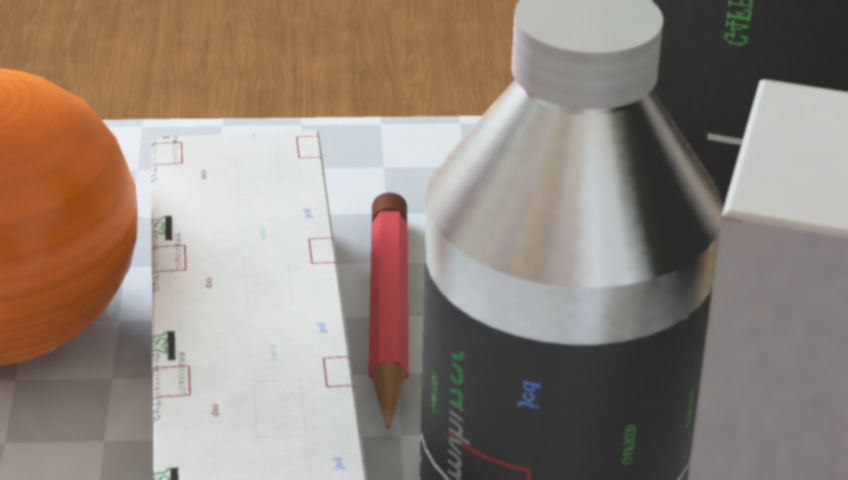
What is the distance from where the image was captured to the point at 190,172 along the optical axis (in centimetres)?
55.7

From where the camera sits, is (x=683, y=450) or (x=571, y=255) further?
(x=683, y=450)

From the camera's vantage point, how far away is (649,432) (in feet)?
1.417

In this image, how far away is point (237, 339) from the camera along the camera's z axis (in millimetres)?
495

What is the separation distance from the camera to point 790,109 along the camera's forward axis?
30.9 centimetres

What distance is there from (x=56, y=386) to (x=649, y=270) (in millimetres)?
196

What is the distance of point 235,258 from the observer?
52.3 centimetres

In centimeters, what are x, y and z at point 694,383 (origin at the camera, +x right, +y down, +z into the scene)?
(5.9, 3.2, 43.8)

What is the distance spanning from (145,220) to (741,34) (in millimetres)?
212

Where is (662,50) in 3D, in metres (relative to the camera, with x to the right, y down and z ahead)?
(0.057, -0.045, 0.477)

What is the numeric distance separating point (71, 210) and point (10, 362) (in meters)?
0.050

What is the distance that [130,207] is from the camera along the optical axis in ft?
1.727

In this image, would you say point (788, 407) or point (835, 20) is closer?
point (788, 407)

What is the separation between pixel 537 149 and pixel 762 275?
120mm

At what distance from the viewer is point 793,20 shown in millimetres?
460

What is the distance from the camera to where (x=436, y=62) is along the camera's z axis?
6.502ft

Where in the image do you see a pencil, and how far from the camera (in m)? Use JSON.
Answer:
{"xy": [389, 301], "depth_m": 0.551}
